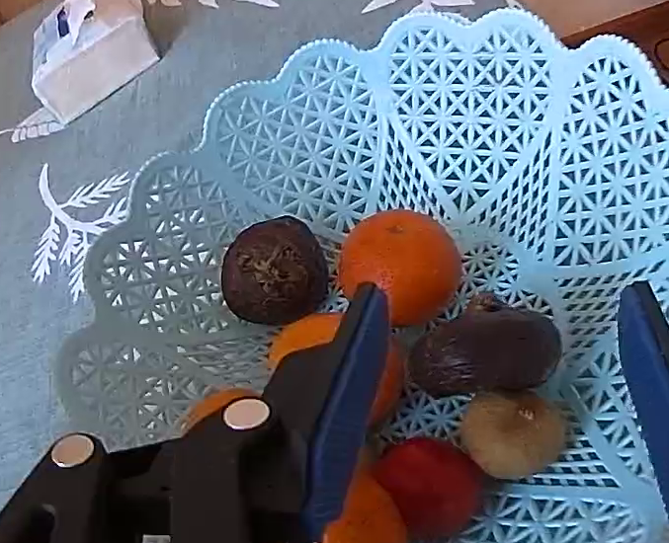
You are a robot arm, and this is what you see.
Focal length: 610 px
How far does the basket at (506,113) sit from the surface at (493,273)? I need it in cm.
5.8 cm
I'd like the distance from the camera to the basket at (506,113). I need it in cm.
20.4 cm
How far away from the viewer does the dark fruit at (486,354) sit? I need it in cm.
15.3 cm
